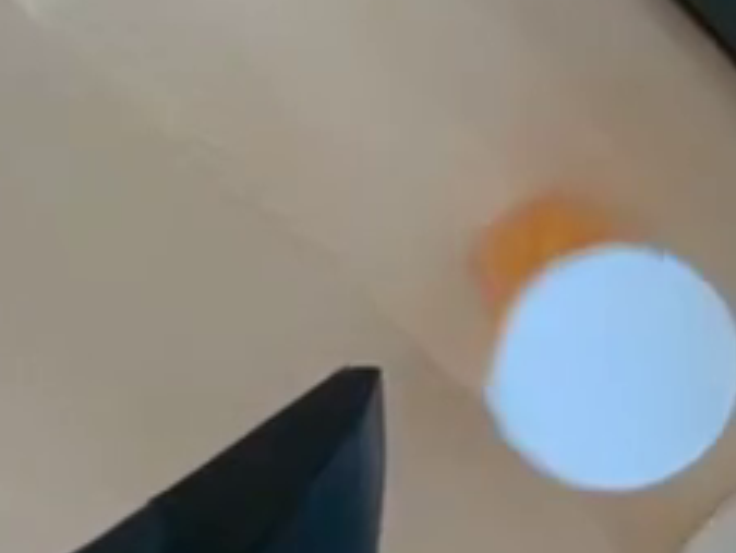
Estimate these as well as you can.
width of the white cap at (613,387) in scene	4.7 cm
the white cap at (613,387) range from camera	19.4 cm
